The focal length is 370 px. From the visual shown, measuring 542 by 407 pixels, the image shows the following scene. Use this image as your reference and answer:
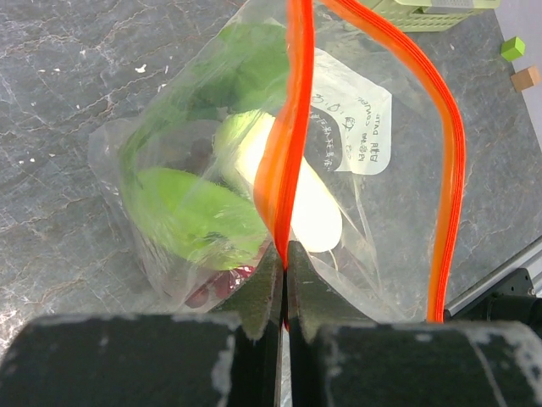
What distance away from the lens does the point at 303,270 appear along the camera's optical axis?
0.11m

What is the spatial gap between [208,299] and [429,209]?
1.023 ft

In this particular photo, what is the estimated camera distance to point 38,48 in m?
0.30

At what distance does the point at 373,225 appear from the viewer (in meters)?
0.42

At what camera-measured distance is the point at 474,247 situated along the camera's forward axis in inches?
19.39

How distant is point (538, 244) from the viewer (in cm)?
55.8

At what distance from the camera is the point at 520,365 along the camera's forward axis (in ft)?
0.10

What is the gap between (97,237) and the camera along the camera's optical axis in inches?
11.83

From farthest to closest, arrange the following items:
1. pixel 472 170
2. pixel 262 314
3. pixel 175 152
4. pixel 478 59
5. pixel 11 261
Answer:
pixel 478 59 → pixel 472 170 → pixel 175 152 → pixel 11 261 → pixel 262 314

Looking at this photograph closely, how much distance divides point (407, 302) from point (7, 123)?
427 mm

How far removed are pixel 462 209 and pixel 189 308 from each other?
0.39 m

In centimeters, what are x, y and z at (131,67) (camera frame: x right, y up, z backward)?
(-12.3, 12.0, -33.1)

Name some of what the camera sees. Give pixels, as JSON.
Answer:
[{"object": "zipper", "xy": [289, 161]}]

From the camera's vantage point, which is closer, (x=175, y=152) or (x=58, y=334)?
(x=58, y=334)

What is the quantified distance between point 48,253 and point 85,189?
0.06 m

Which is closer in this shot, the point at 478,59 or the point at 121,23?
the point at 121,23

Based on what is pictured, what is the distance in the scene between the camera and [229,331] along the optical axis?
3.8cm

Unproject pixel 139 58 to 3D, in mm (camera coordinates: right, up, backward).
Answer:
(-118, 131, -335)
